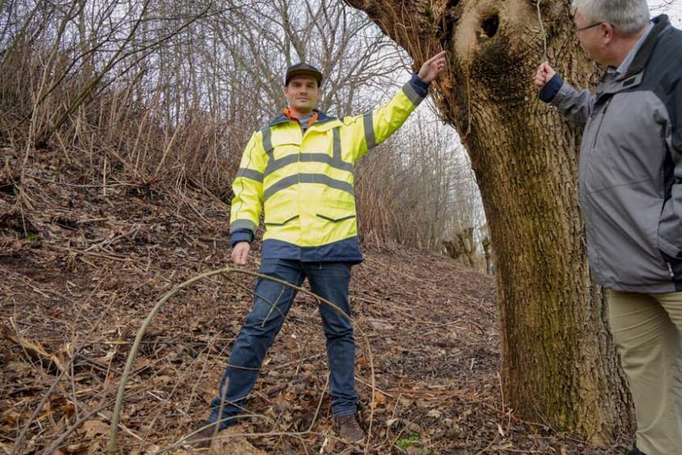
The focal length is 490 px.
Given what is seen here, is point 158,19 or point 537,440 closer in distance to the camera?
point 537,440

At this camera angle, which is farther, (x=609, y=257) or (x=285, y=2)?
(x=285, y=2)

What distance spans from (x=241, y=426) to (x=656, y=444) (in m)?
1.99

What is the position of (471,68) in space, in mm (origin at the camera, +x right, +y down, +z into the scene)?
(684, -832, 2435)

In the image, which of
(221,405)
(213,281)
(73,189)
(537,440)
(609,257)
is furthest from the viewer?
(73,189)

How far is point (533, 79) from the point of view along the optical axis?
230 centimetres

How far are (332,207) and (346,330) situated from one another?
0.70 meters

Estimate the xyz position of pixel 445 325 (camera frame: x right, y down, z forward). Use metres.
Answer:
(1.20, 1.10, 5.48)

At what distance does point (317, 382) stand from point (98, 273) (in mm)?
2699

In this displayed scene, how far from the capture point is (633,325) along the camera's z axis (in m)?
1.98

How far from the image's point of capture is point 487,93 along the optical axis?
7.96 ft

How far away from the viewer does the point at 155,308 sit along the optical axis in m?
1.20

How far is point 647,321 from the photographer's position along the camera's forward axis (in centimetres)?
195

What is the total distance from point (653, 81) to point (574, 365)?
4.58ft

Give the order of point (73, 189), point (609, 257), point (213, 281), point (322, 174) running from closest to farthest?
point (609, 257) < point (322, 174) < point (213, 281) < point (73, 189)

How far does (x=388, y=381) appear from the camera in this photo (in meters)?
3.48

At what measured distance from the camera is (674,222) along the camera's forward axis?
5.42 feet

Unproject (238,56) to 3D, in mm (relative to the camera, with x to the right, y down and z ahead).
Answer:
(-2051, -3529, 10153)

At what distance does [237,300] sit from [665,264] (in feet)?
13.1

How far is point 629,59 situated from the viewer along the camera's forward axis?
1.86 metres

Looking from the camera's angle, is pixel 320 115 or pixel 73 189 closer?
pixel 320 115

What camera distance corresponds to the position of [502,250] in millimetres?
2543

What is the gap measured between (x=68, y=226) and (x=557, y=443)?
5.28m
